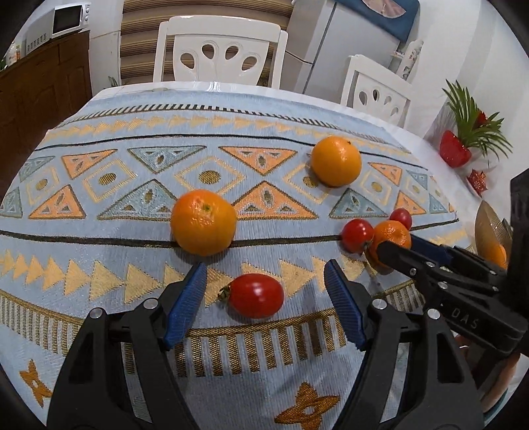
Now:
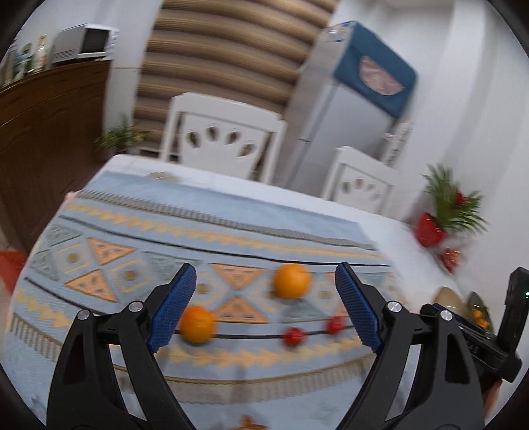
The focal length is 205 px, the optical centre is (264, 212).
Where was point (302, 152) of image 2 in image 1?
[307, 75]
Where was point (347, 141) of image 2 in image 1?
hidden
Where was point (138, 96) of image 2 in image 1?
[123, 56]
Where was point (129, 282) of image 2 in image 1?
[105, 187]
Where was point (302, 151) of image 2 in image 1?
[305, 74]
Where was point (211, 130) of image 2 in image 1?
[206, 48]
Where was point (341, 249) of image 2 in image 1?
[377, 143]
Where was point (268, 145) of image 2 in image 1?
[272, 58]
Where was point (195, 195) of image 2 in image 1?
[194, 95]
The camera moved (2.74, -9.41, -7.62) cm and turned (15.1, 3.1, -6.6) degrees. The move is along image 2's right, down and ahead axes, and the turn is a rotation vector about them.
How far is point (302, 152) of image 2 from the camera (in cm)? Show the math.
In image 1: (307, 75)
Lens distortion: too large to triangulate
Estimated depth ≈ 114.1 cm
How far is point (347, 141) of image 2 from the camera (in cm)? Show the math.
In image 1: hidden, so can't triangulate
Estimated depth ≈ 111.1 cm
